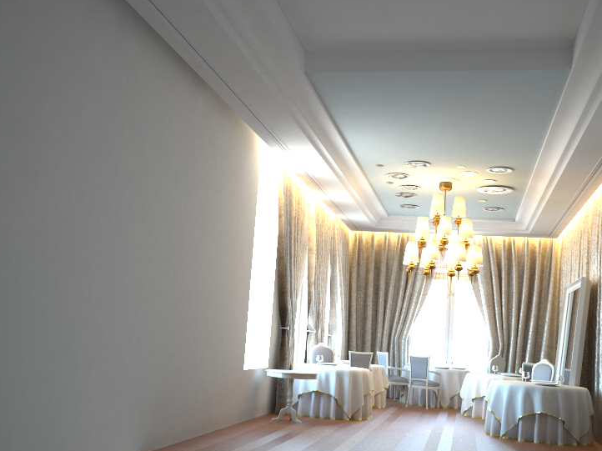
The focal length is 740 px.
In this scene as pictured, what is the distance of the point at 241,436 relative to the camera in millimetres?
9327

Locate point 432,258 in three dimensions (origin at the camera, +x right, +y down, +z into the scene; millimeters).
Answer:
(2247, 558, 12665)

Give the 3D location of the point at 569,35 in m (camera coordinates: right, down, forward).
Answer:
(2.75, -1.95, 7.65)

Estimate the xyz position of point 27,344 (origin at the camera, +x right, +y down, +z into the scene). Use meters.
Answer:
(-2.04, 0.89, 5.48)

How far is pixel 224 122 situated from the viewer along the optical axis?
31.7 ft

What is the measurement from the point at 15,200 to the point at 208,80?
3.46 meters

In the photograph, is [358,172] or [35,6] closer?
[35,6]

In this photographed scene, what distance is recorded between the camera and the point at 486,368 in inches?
684

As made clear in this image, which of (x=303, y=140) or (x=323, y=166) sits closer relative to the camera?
(x=303, y=140)

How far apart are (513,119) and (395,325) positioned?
916cm

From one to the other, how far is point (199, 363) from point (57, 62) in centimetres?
446

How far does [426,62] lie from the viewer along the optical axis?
27.1 feet

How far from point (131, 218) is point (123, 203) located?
8.5 inches

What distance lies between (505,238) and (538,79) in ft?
33.3

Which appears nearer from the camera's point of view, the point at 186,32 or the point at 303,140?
the point at 186,32

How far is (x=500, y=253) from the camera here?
18061 mm

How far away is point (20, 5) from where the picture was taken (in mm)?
5278

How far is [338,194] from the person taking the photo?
14196mm

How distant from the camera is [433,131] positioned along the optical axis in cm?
1051

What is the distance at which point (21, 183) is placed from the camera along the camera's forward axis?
534 centimetres

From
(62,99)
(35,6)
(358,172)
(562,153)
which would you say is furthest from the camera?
(358,172)

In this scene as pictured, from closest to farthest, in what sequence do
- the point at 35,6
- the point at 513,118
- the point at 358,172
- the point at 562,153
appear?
the point at 35,6 < the point at 513,118 < the point at 562,153 < the point at 358,172

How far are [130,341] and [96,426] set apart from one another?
92 centimetres
